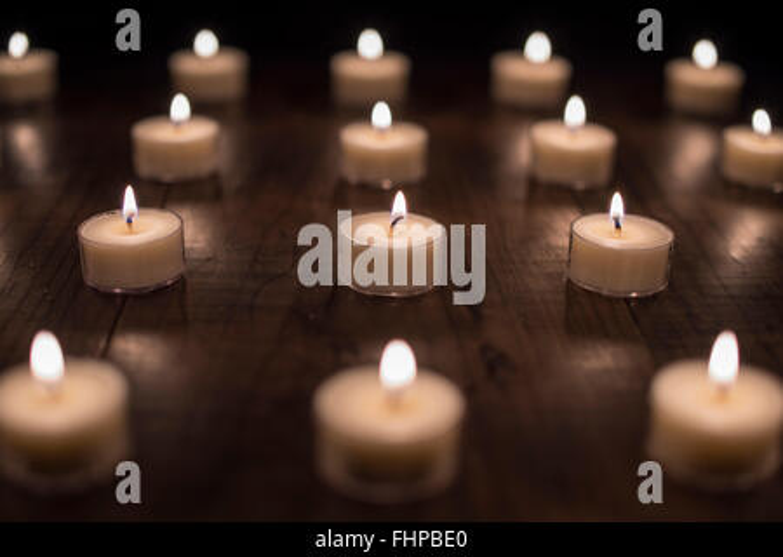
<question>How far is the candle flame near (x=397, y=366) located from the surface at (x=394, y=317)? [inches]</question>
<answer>3.2 inches</answer>
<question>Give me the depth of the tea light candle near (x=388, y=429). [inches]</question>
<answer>15.5 inches</answer>
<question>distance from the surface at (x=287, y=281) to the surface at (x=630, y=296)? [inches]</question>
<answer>4.4 inches</answer>
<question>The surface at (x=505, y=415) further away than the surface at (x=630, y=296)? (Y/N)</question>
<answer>N</answer>
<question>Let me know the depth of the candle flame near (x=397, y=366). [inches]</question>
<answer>15.8 inches</answer>
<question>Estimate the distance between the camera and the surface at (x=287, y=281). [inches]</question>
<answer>19.9 inches</answer>
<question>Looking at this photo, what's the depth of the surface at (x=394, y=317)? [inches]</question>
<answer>19.0 inches</answer>
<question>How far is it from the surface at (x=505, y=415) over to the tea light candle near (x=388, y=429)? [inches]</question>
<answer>1.9 inches</answer>
